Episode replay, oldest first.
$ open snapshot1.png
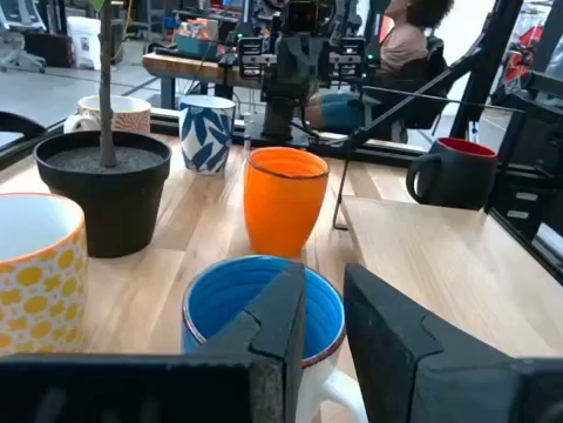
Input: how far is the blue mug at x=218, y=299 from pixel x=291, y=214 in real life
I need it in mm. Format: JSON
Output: {"estimate_mm": 171}
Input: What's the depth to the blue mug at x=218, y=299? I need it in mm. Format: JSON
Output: {"estimate_mm": 229}
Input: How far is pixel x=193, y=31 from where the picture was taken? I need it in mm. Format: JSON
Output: {"estimate_mm": 1859}
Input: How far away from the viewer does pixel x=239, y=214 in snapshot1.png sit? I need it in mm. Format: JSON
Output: {"estimate_mm": 490}
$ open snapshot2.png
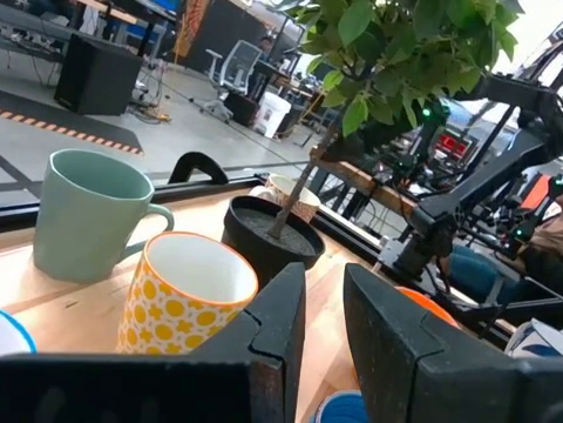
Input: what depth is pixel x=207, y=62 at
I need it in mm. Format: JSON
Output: {"estimate_mm": 4942}
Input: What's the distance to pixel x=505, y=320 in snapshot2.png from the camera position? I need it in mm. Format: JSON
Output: {"estimate_mm": 636}
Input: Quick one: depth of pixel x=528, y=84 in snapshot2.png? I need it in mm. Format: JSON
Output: {"estimate_mm": 615}
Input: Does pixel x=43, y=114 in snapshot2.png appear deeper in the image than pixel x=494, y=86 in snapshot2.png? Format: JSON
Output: {"estimate": true}
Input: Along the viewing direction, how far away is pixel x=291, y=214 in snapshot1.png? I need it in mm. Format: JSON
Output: {"estimate_mm": 386}
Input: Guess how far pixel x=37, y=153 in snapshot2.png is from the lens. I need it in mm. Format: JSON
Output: {"estimate_mm": 2316}
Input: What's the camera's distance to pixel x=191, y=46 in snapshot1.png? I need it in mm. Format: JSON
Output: {"estimate_mm": 1799}
